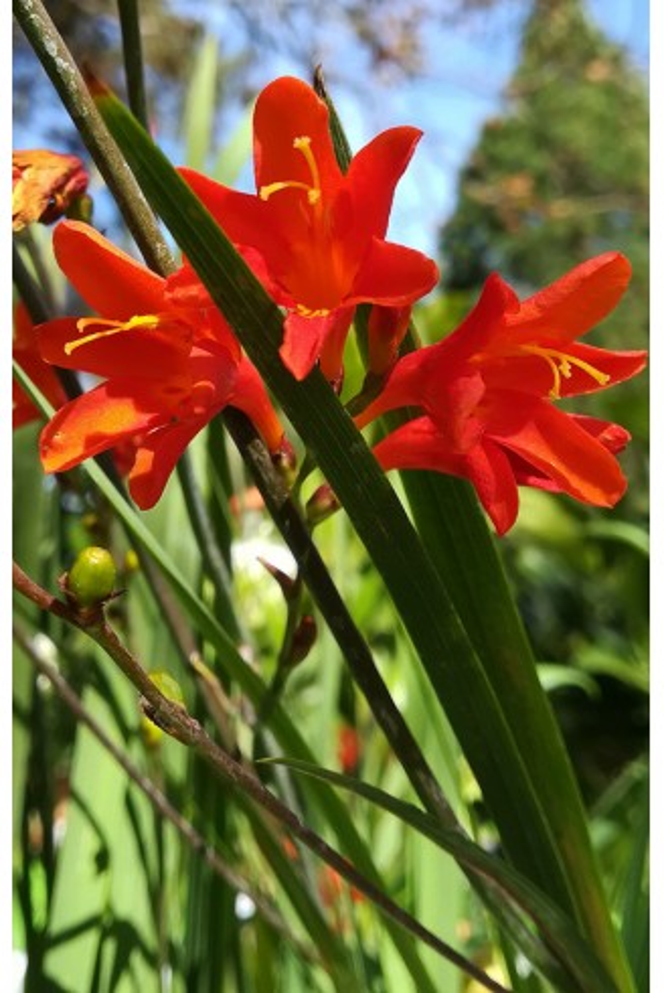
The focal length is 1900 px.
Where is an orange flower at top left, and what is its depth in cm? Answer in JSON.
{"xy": [140, 365], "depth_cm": 30.8}
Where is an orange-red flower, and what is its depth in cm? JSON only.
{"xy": [318, 223], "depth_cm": 30.9}
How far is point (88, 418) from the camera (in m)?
0.299
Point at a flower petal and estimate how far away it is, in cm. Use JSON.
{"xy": [118, 349], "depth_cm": 31.2}
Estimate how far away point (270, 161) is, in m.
0.311
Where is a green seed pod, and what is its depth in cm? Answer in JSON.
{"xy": [92, 576], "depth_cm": 28.9}
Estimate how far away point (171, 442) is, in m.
0.300
